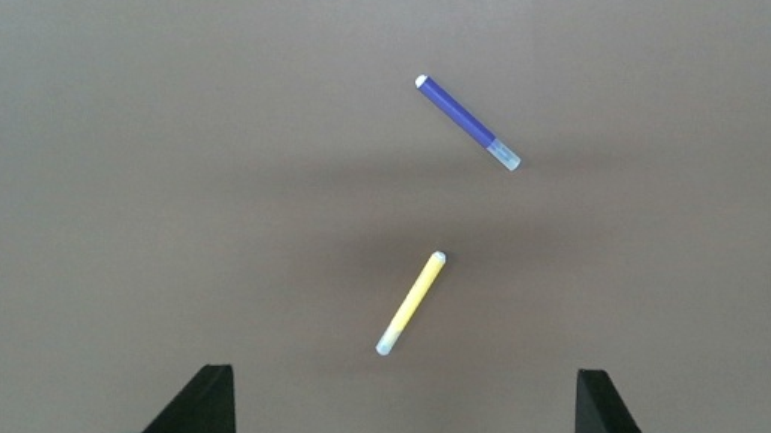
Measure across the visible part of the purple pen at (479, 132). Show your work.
Actual size ≈ 13.3 cm
Edge pixels: (417, 77), (517, 166)
Size in the image = √((517 - 417)² + (166 - 77)²) = 134 px
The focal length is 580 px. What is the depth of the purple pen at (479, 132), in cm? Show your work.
Distance from the camera = focal length · actual size / size in the image = 580 · 13.3 / 134 = 57.6 cm
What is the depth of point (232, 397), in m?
0.173
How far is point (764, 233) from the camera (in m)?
0.601
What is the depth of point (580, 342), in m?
0.635
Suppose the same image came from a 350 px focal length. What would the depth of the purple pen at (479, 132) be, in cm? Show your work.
Distance from the camera = focal length · actual size / size in the image = 350 · 13.3 / 134 = 34.7 cm
